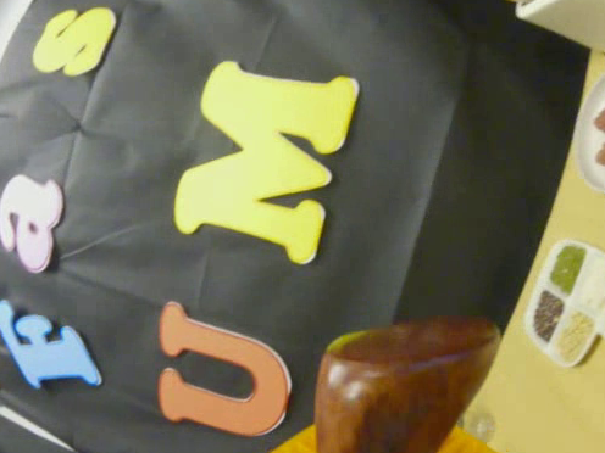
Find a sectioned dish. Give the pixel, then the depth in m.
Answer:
[571,296], 0.432 m

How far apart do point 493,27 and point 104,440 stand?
4.540ft

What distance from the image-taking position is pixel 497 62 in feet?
1.902

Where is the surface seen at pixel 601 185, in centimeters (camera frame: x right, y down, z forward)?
(40.0, -7.4, 41.5)

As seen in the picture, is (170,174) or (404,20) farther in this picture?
(170,174)

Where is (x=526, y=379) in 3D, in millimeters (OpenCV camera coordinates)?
(340, 269, 489)

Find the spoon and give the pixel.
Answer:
[394, 412]

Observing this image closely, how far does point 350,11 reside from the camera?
0.615 metres

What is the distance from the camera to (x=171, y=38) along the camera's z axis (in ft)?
2.283

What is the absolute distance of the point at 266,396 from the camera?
0.710m

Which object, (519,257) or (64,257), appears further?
(64,257)

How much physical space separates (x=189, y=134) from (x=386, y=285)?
48.9 cm

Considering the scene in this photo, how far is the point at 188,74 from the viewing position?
70.2 centimetres

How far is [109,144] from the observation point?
29.30 inches

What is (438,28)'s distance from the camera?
59.0 cm

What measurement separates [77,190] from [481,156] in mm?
822

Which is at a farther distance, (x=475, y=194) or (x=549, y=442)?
(x=475, y=194)

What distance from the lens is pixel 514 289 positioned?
61.9 cm

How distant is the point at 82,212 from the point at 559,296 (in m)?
0.924
